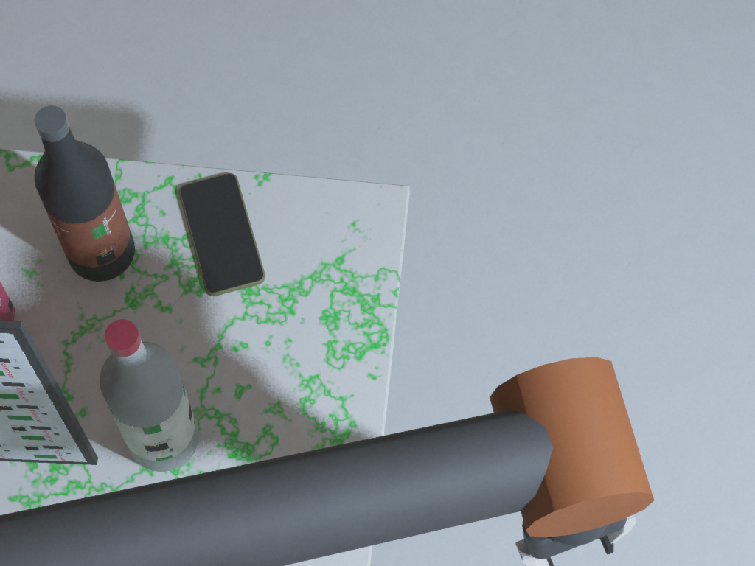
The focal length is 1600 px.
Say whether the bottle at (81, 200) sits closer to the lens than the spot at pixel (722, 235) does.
Yes.

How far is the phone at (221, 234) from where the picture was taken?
Approx. 179 cm.

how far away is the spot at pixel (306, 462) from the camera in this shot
Approx. 114 cm.

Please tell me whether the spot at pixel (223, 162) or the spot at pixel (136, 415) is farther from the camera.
The spot at pixel (223, 162).

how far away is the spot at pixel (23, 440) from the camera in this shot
Approx. 154 cm.

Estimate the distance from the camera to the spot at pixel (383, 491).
Approx. 114 cm.

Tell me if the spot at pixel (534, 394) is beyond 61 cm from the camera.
Yes.

